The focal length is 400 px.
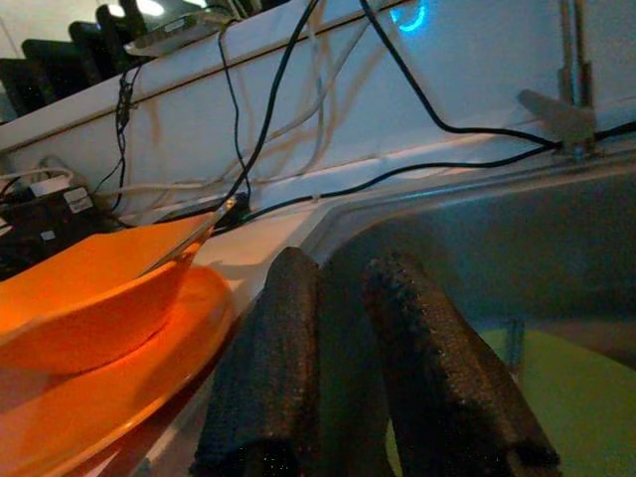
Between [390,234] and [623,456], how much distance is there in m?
0.241

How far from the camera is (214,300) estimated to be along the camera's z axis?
0.285m

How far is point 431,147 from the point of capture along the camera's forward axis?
1.524ft

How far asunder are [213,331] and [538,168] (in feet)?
1.107

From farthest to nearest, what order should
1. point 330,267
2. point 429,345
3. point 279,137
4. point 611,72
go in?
1. point 279,137
2. point 611,72
3. point 330,267
4. point 429,345

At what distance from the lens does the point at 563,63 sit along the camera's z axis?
0.361 m

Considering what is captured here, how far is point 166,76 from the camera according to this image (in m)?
0.525

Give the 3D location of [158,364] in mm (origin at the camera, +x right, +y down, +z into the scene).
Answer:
(-94, 77, 235)

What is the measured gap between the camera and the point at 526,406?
0.059 metres

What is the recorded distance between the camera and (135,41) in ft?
1.567

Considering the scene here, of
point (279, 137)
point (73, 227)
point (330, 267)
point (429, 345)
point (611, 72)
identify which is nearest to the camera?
point (429, 345)

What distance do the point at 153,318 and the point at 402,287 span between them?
21.4 centimetres

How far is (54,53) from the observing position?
2.192ft

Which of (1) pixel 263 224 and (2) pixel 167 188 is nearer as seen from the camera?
(1) pixel 263 224

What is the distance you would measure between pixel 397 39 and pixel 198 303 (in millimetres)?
347

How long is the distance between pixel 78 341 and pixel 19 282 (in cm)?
14.4

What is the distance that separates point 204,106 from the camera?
1.763ft

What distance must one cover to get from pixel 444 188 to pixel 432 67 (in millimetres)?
137

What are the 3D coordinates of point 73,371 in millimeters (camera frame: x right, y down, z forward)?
(-149, 84, 243)

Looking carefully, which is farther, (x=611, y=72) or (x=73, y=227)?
(x=73, y=227)

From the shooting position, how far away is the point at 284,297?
0.075m

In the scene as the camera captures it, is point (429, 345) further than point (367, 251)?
No

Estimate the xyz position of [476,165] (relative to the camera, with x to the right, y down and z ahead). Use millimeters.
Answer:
(177, -76, 441)
